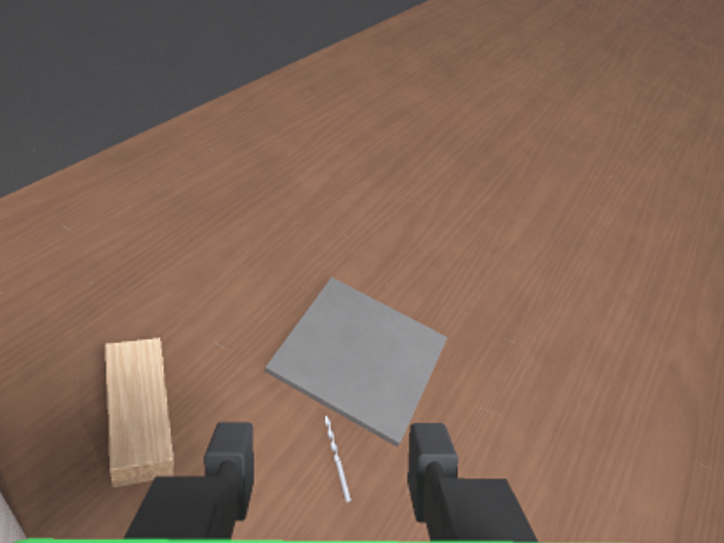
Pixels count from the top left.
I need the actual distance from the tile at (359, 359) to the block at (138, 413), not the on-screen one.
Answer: roughly 0.165 metres
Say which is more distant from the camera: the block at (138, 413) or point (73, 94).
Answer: point (73, 94)
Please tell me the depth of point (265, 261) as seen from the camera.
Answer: roughly 0.481 metres
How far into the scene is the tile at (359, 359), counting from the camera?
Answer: roughly 0.429 metres
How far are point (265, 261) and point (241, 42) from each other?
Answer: roughly 1.955 metres
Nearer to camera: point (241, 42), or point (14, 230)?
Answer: point (14, 230)
